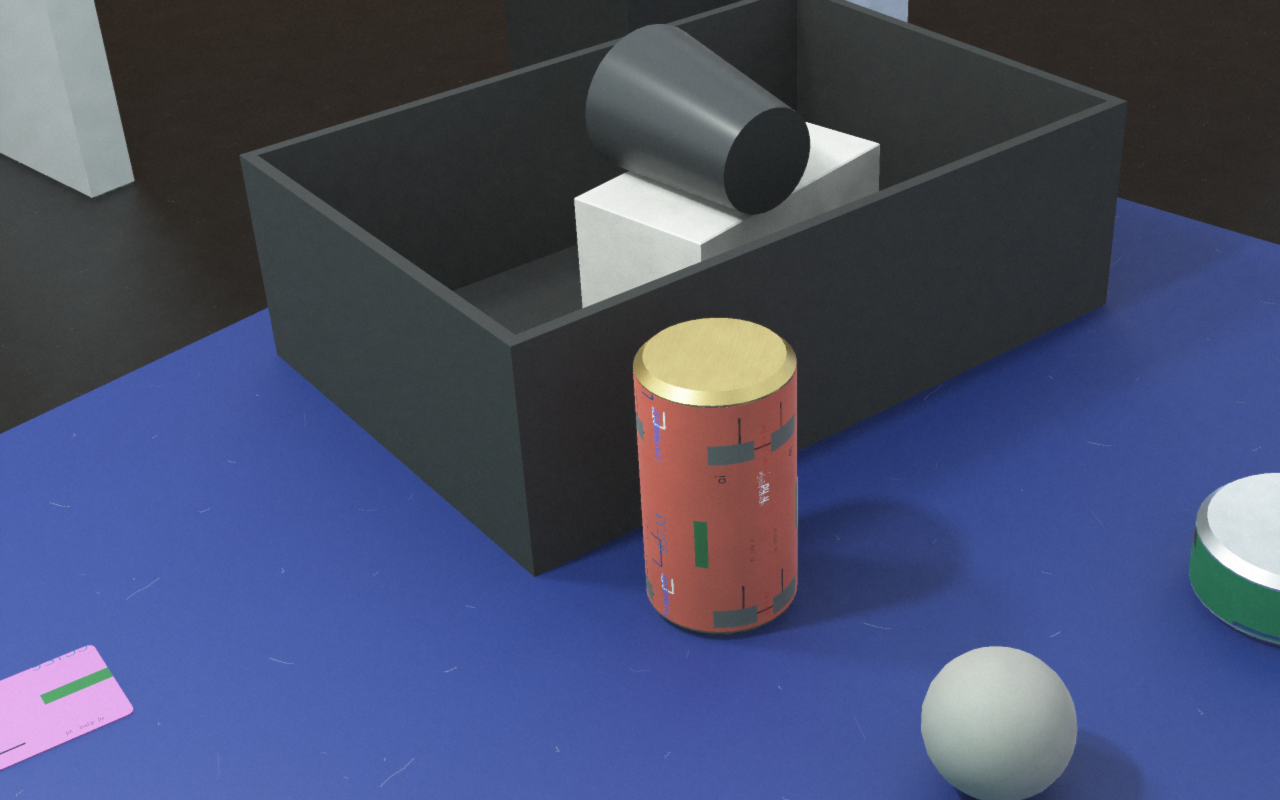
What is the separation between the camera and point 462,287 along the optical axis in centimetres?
100.4

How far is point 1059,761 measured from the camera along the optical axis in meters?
0.619

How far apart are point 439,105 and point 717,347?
12.49 inches

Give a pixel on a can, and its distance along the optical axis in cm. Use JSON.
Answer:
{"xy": [718, 473], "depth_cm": 68.4}

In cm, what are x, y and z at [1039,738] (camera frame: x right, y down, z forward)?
(14.2, 12.0, 61.1)

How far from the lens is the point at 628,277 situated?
91.2 centimetres

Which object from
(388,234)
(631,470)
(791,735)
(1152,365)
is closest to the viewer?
(791,735)

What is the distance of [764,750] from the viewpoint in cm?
67.3

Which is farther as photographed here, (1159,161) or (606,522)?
(1159,161)

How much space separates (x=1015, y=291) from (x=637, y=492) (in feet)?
0.810

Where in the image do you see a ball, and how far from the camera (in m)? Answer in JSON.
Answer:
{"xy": [999, 724], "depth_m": 0.611}

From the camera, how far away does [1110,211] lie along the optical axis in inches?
36.32

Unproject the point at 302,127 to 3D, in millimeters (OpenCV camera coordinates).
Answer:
(-554, -448, 2829)

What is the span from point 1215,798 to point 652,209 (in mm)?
413

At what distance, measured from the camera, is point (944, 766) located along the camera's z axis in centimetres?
62.6

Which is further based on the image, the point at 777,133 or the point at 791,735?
the point at 777,133

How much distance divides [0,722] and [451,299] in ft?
0.838

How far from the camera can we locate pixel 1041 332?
930 millimetres

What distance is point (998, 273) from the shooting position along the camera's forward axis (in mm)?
886
